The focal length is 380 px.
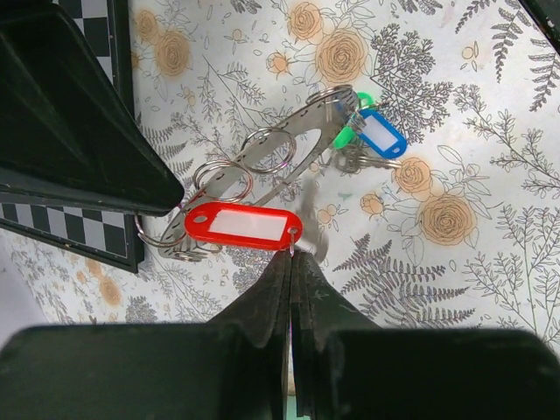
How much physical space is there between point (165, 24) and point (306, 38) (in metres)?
0.150

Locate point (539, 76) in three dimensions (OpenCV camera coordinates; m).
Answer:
(0.164, -0.084, 0.226)

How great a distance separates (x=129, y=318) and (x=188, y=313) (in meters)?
0.108

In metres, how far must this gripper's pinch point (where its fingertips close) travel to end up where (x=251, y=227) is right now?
0.023

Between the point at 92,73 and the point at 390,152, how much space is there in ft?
0.658

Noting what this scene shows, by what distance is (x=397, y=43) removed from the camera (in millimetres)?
264

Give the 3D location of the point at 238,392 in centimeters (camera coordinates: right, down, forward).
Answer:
(-0.4, 1.9, 3.9)

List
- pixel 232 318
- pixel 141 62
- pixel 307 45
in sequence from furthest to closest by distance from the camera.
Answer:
1. pixel 141 62
2. pixel 307 45
3. pixel 232 318

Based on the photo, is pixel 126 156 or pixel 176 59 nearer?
pixel 126 156

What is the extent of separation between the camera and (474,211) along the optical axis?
0.262m

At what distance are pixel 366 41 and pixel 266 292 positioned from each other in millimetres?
239

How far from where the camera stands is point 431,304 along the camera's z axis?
11.55 inches

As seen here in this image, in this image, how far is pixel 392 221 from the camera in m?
0.295

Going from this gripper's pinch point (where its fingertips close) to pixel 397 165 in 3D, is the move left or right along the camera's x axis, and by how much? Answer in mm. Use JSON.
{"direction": "right", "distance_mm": 83}

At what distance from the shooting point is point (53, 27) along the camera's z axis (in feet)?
0.435

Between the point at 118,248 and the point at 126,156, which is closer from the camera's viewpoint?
the point at 126,156

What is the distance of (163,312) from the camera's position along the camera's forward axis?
0.461 m

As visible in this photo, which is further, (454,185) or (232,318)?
(454,185)

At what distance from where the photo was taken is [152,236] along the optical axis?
437mm

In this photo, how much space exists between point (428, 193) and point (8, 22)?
0.254 m

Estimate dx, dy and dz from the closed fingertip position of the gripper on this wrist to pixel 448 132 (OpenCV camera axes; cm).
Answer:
(11.3, -7.5, 11.1)

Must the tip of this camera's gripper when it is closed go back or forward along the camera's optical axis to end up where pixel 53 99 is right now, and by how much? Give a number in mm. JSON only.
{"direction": "back", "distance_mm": 19}

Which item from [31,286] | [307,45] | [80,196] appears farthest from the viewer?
[31,286]

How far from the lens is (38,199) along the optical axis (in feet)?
0.439

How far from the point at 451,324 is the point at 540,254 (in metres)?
0.085

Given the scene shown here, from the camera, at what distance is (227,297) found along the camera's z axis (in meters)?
0.402

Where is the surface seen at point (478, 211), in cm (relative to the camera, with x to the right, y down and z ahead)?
(14.3, 0.1, 26.1)
